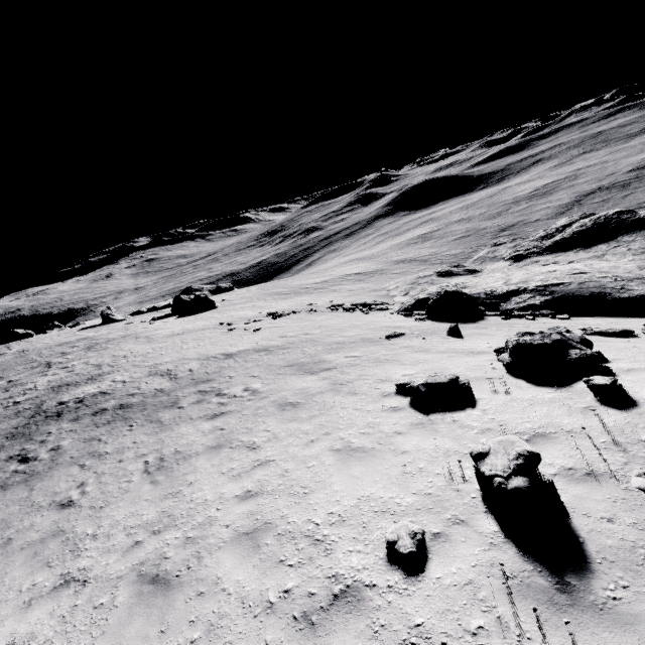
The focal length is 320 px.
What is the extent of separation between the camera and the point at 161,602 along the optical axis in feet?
16.1

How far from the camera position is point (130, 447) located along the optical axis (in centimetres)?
1084

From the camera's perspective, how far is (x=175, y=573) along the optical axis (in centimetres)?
531

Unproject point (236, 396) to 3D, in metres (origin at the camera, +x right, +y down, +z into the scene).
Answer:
(-3.36, 2.89, 12.59)

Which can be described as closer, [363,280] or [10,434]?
[10,434]

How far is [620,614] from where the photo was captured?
3.14 metres

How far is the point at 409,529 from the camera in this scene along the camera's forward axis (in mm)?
4445

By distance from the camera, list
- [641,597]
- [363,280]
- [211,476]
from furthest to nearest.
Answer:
[363,280] → [211,476] → [641,597]

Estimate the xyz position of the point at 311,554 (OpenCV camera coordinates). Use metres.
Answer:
(-0.15, 3.40, 4.72)

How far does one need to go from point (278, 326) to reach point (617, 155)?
331ft

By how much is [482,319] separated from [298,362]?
1178 cm

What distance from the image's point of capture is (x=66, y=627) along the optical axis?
16.9 ft

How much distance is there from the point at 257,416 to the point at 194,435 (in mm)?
2123

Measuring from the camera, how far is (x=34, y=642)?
16.6 ft

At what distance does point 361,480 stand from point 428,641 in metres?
2.85

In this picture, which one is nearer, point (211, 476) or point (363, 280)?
point (211, 476)

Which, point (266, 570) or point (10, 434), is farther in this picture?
point (10, 434)

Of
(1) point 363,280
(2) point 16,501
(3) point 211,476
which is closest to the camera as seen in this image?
(3) point 211,476

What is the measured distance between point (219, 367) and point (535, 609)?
1544cm

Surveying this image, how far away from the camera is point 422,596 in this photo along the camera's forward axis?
12.0 ft

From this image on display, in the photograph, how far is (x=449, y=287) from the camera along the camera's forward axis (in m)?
22.1

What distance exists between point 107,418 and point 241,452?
8.59 meters

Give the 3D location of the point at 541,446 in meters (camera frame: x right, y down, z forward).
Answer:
(3.74, 2.13, 5.51)
